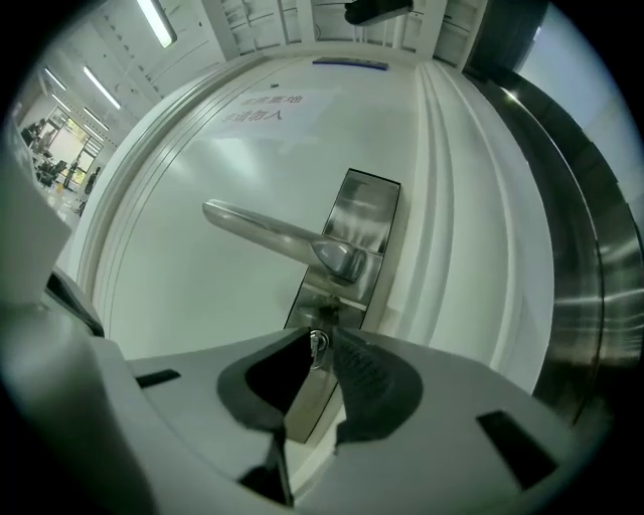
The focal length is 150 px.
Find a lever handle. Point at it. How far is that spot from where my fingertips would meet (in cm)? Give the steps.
Where the fingertips would meet: pixel (313, 327), depth ~ 10.7 cm
Lever handle: pixel (336, 258), depth ~ 9.4 cm
Ahead = object depth - fingertip depth = 9.4 - 10.7 = -1.3 cm
Right of the fingertips ~ 1.6 cm
Down from the fingertips ~ -5.2 cm
Total distance = sqrt(ahead**2 + right**2 + down**2) = sqrt((-1.3)**2 + 1.6**2 + (-5.2)**2) = 5.6 cm
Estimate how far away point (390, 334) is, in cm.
11.1
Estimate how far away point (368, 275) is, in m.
0.141
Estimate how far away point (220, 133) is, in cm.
24.3
